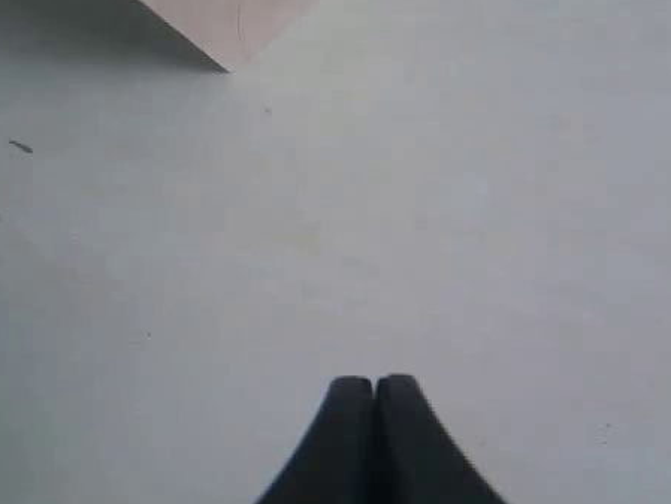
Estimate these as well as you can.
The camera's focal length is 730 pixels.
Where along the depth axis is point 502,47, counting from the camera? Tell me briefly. The picture puts point 502,47 at a depth of 10.3in.
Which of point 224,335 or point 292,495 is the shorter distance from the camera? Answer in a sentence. Checking point 224,335 against point 292,495, the one with less depth is point 292,495.
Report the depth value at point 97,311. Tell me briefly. Point 97,311 is at a depth of 11.8in.
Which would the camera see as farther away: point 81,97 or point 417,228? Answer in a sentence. Of point 81,97 and point 417,228, the one sitting further away is point 81,97.
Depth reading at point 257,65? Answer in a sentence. Relative to the camera, point 257,65 sits at a depth of 11.5in.
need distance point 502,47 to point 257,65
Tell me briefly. The distance from point 502,47 to point 257,65 is 3.8in.
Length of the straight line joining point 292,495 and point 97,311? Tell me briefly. The real-world distance between point 292,495 and point 97,311 is approximately 9.3in.
